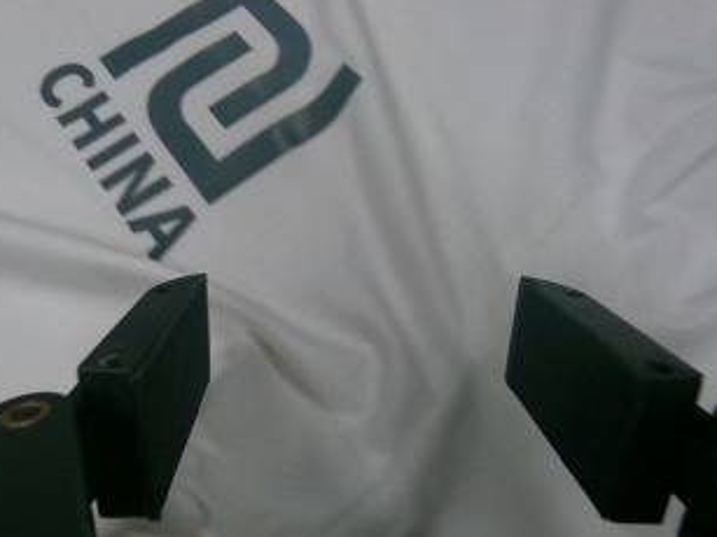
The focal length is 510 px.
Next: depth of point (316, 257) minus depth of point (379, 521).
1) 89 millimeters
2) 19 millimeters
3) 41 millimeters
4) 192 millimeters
3)
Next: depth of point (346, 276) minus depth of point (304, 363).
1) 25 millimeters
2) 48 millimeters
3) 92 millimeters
1)
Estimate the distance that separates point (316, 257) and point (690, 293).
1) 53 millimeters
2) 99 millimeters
2)
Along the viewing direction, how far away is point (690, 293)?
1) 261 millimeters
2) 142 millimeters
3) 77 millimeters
2)
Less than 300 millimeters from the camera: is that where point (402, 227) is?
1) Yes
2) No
1)
